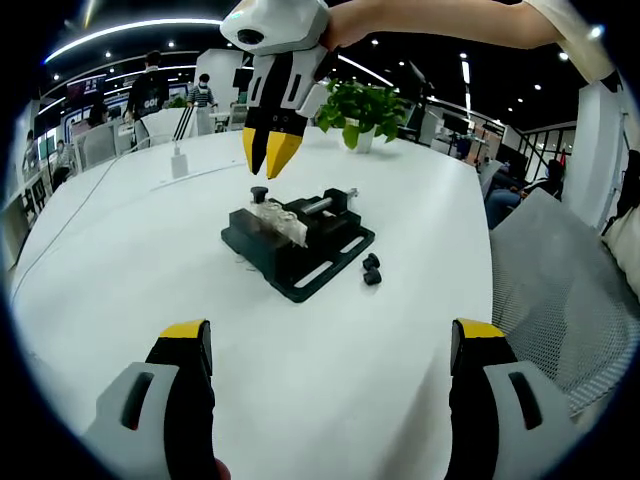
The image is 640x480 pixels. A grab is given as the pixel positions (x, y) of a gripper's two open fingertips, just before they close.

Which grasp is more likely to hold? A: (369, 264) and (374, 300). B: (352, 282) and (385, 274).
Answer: B

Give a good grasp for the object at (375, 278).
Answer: [[345, 265], [400, 294]]

